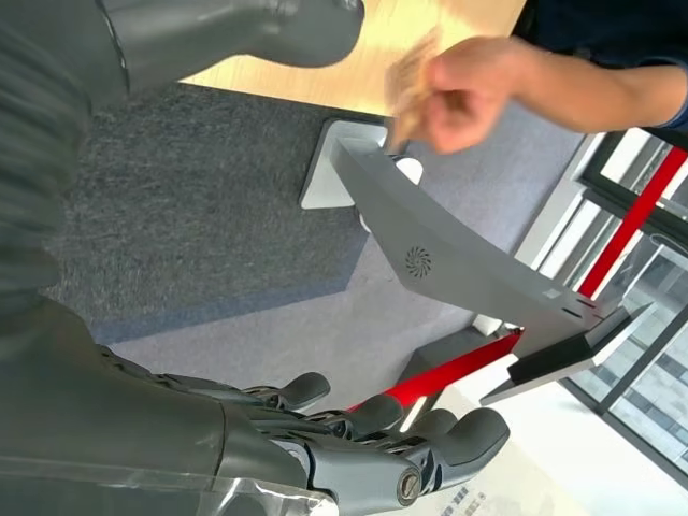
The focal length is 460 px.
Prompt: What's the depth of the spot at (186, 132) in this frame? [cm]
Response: About 121.5 cm

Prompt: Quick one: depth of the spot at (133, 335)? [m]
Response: About 1.600 m

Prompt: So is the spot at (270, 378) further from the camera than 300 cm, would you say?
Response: No

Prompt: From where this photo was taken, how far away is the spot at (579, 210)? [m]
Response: About 3.129 m

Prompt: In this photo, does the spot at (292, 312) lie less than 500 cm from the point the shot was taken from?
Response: Yes

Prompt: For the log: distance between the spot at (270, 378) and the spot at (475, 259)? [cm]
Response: About 155.2 cm

